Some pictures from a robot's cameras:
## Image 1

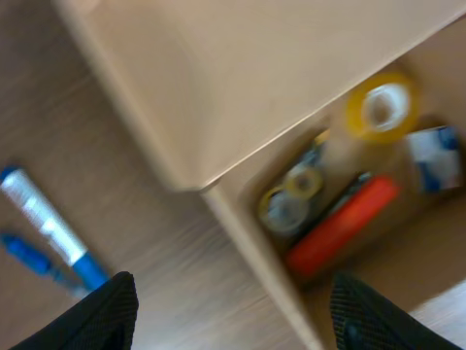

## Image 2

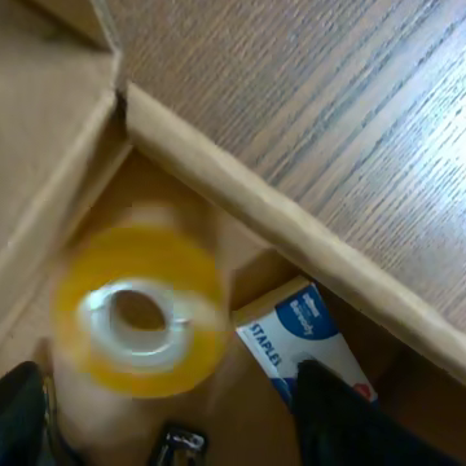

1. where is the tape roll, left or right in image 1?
Right.
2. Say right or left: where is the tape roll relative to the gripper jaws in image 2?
Left.
